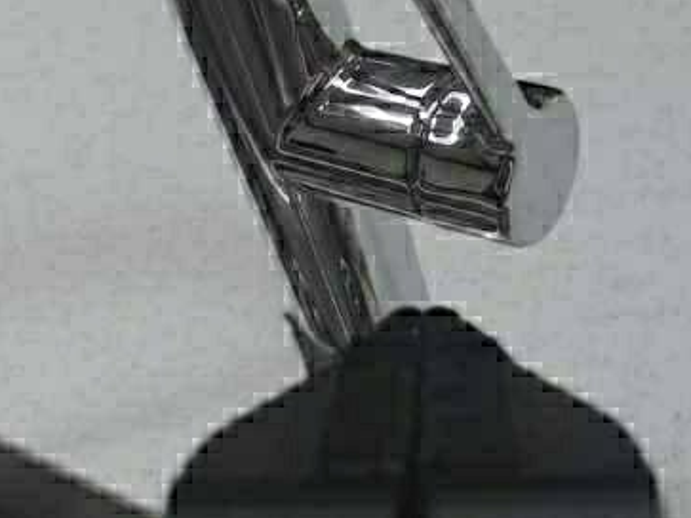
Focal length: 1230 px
I want to know how far the spot at column 296, row 128 is from the camera. -> 11.6 inches
Between the spot at column 183, row 210 and the spot at column 471, row 210, which is further from where the shot was taken? -> The spot at column 183, row 210
Distance from camera: which is greater, the spot at column 366, row 261 or the spot at column 8, row 117? -> The spot at column 8, row 117
How far from the camera would you say the spot at column 136, row 410 is? -> 20.1 inches
